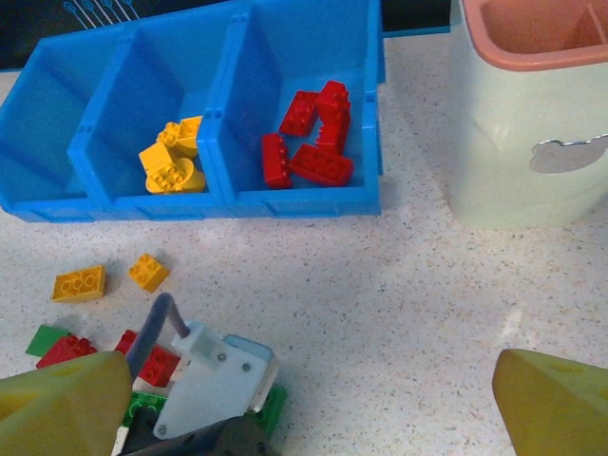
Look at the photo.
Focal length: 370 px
Does the small yellow brick located at (148, 273) fit in 0.6 in of space side to side?
Answer: no
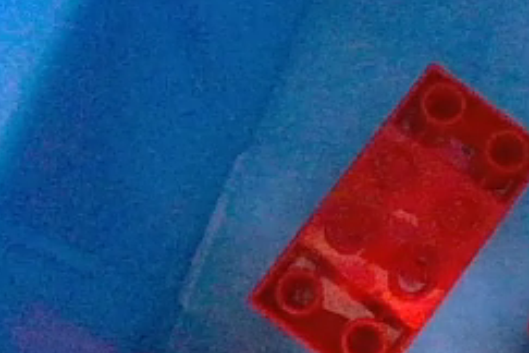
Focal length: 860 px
Does the red lego located at (429, 190) fit in 2.8 in of space side to side?
Answer: yes
